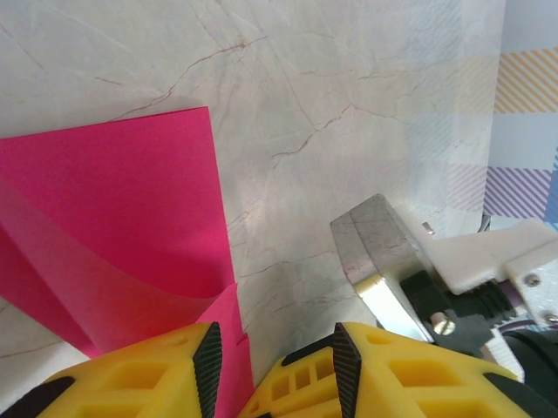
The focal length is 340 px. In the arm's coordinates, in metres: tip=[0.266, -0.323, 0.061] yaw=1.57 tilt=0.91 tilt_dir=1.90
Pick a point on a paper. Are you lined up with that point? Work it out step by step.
Paper: at (115, 257)
Where the gripper would land if it went straight down: (180, 295)
Gap right in the picture ≈ -0.022 m
Gap up in the picture ≈ 0.020 m
Picture right, in the arm's axes = (cos(yaw), sin(yaw)) = (cos(1.57), sin(1.57)) = (0.001, 1.000)
Picture up, in the arm's axes = (-sin(yaw), cos(yaw)) = (-1.000, 0.001)
Move = gap right * picture right + gap up * picture up = -0.022 * (0.001, 1.000) + 0.020 * (-1.000, 0.001) = (-0.020, -0.022) m
Target = tip + move = (0.266, -0.323) + (-0.020, -0.022) = (0.246, -0.345) m
Distance to move = sqrt((-0.020)^2 + (-0.022)^2) = 0.030 m
Lined up (within 0.02 m)? 0.030 >= 0.02, so no
